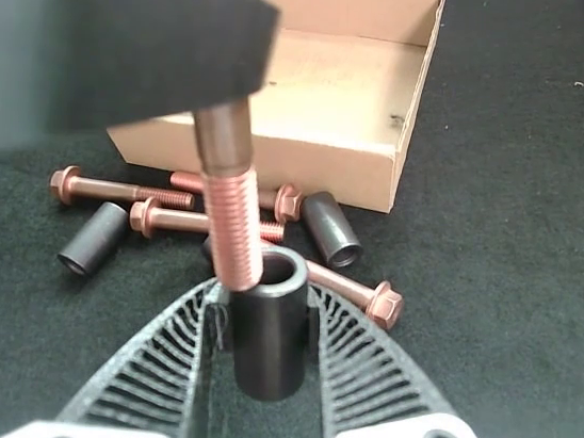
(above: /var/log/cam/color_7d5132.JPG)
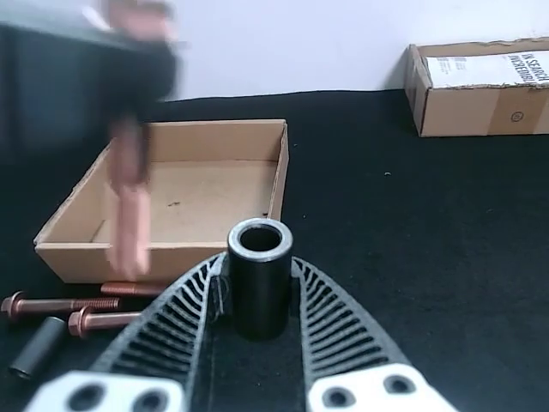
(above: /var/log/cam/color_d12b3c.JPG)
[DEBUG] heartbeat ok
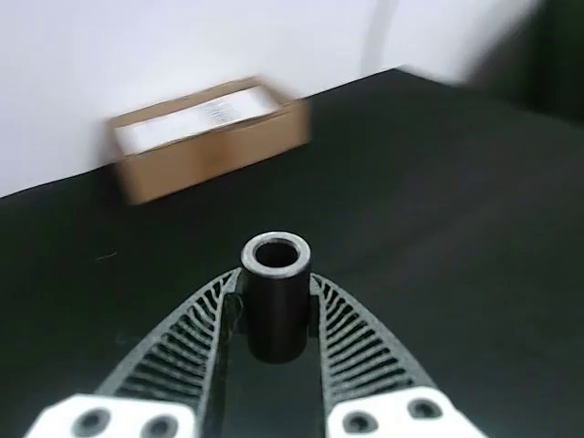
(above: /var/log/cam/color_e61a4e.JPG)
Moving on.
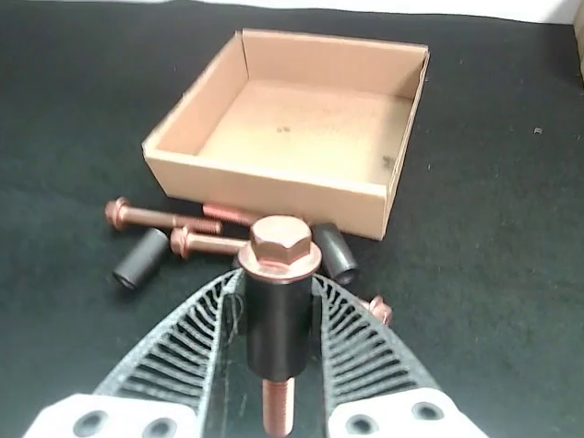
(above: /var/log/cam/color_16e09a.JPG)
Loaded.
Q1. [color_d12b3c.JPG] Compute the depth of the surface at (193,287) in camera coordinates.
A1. Approximately 4.4 inches.

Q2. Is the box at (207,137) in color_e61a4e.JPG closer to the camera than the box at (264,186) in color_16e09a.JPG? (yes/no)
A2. No.

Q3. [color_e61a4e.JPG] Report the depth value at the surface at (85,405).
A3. Approximately 2.9 inches.

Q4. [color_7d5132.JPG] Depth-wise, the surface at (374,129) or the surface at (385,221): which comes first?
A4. The surface at (385,221).

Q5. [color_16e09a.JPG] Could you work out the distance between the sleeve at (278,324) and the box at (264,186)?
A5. Approximately 5.6 inches.

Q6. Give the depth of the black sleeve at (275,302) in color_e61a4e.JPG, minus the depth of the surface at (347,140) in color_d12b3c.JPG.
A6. -11.0 inches.

